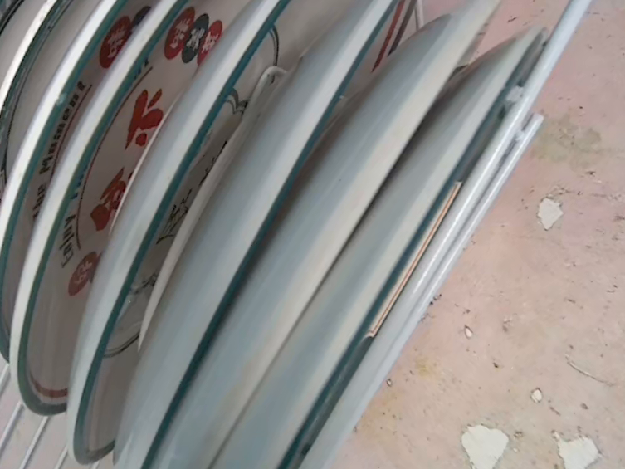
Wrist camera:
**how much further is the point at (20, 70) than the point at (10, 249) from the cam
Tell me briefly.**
It's 23 millimetres farther away.

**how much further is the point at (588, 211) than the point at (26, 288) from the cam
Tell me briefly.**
It's 110 millimetres farther away.

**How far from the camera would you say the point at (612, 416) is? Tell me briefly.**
It's roughly 240 millimetres from the lens.

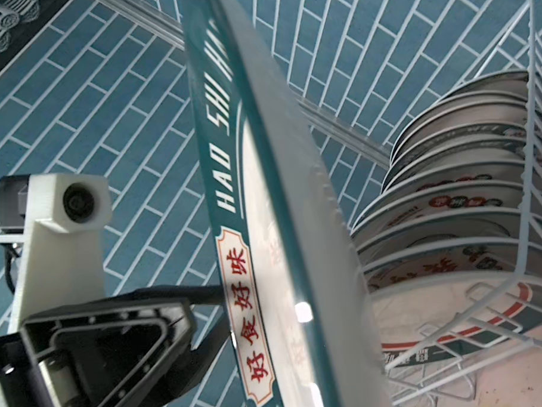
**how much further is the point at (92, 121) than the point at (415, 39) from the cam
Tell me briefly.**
It's 292 millimetres farther away.

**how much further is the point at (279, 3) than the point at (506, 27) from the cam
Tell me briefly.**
It's 221 millimetres farther away.

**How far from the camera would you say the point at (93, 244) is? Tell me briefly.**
It's roughly 269 millimetres from the lens.

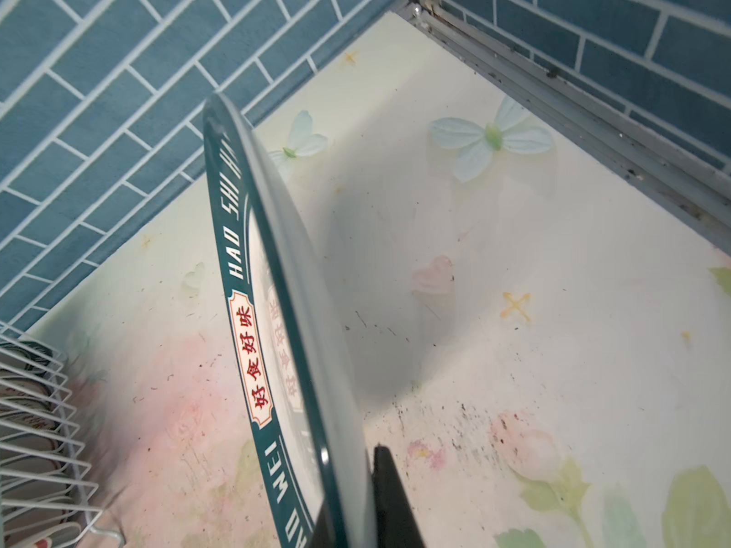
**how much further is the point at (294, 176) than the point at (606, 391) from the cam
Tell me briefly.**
It's 182 millimetres farther away.

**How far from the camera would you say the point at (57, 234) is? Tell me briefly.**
It's roughly 450 millimetres from the lens.

